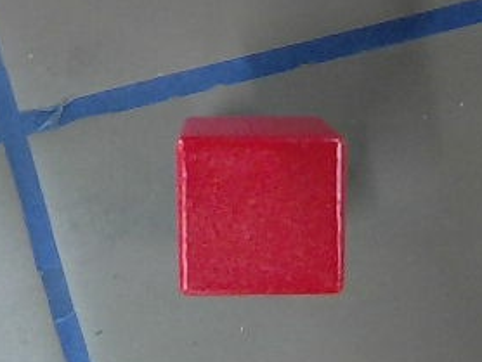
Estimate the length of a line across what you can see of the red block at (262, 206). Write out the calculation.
Physical span: about 4.9 cm
Edge pixels: (179, 206), (342, 206)
Span in the image = 342 - 179 = 163 px
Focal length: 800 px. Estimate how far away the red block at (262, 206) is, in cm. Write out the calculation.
Distance = focal length * physical span / span in the image = 800 * 4.9 / 163 = 24.0 cm
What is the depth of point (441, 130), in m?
0.333
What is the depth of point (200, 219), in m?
0.241
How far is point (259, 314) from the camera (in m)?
0.344
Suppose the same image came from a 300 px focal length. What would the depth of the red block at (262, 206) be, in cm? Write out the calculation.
Distance = focal length * physical span / span in the image = 300 * 4.9 / 163 = 9.0 cm
